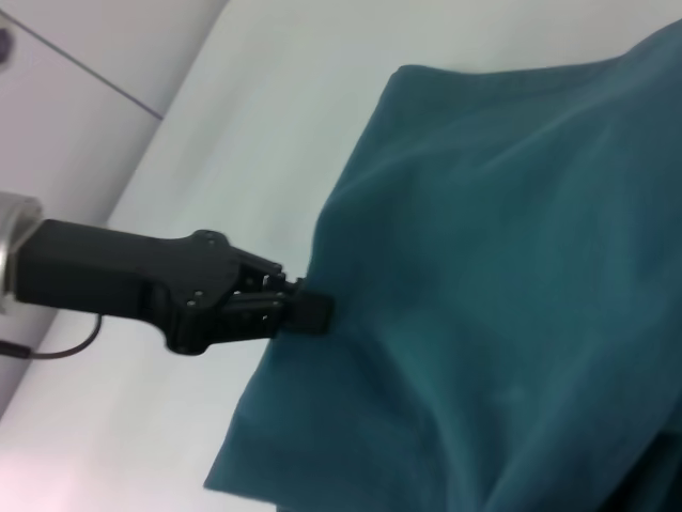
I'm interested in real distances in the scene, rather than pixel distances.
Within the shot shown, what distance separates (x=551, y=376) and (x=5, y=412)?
581 millimetres

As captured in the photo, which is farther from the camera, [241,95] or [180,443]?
[241,95]

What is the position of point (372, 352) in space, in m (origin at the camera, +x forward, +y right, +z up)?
(0.334, 0.016, -0.050)

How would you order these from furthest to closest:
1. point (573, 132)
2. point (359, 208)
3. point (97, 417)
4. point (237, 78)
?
point (237, 78), point (97, 417), point (359, 208), point (573, 132)

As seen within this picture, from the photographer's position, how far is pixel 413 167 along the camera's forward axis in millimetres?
360

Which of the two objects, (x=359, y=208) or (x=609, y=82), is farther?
(x=359, y=208)

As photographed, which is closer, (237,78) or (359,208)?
(359,208)

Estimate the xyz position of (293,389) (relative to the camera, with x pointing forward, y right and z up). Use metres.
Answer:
(0.353, -0.026, -0.073)

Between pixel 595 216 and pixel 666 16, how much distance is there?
0.356 feet

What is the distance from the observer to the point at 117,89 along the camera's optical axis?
68.8 cm

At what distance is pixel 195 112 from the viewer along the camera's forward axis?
2.104ft

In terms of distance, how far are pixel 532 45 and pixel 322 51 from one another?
0.206 meters

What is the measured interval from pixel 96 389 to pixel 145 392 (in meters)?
0.079

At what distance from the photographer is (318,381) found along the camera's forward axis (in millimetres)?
348

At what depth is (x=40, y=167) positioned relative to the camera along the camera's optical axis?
0.661 meters

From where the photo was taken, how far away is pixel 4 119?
0.635 m

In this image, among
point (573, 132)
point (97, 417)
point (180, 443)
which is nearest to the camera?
point (573, 132)

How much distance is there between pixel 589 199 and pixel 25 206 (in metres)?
0.263

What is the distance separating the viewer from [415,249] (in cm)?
34.1

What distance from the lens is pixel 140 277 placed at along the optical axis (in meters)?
0.311

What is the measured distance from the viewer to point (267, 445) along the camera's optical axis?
34.8 centimetres

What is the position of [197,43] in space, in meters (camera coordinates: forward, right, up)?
(0.725, -0.159, 0.236)
